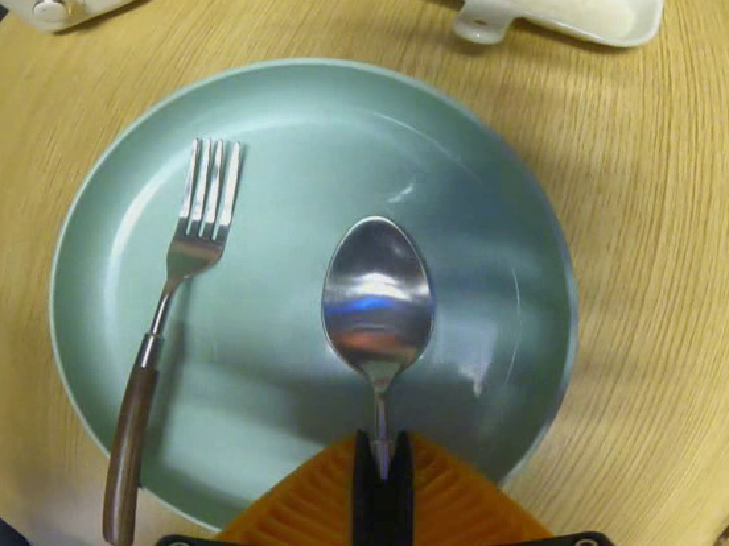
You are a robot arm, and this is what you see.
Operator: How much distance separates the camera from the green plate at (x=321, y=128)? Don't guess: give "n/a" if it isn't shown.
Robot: around 0.165 m
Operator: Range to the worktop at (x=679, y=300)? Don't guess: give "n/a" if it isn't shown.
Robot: around 0.151 m
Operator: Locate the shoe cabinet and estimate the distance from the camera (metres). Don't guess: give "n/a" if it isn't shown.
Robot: n/a
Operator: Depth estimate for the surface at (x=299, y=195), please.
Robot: around 0.168 m
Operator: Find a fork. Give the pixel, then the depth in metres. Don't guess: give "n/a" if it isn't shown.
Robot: (x=134, y=429), 0.138 m
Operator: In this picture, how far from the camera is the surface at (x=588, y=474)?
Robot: around 0.155 m
